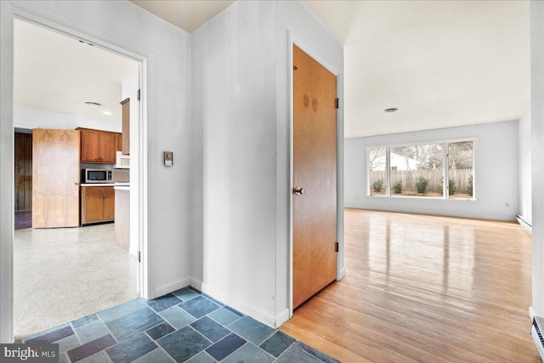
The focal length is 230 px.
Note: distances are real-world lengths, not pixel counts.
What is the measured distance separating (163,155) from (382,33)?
99.2 inches

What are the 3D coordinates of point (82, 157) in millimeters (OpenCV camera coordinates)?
(-4448, -557, 5469)

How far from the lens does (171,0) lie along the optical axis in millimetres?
1907

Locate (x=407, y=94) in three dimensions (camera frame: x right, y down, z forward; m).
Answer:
(2.43, -1.55, 4.18)

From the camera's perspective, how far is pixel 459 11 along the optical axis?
6.86 ft

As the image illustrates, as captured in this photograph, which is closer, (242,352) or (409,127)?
(242,352)

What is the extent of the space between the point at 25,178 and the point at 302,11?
33.6ft

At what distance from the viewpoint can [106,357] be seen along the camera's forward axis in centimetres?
140

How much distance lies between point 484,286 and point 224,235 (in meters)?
2.61

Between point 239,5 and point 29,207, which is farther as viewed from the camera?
point 29,207

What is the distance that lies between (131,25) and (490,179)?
8.26 m

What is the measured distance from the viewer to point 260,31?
5.81ft

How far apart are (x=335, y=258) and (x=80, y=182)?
19.7 ft

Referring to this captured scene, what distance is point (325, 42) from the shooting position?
226 cm

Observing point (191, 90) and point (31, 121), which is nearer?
point (191, 90)

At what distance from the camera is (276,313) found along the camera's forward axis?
1.70m

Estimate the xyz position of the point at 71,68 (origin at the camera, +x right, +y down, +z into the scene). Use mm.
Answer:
(-2826, -1596, 3297)

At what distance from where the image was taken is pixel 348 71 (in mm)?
3328

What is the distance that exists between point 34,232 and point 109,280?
3.74m

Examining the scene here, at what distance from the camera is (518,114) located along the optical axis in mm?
5348

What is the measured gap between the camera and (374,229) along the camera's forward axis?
494 centimetres

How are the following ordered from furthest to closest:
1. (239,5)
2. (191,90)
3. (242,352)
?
(191,90) → (239,5) → (242,352)

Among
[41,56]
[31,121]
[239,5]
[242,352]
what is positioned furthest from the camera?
[31,121]
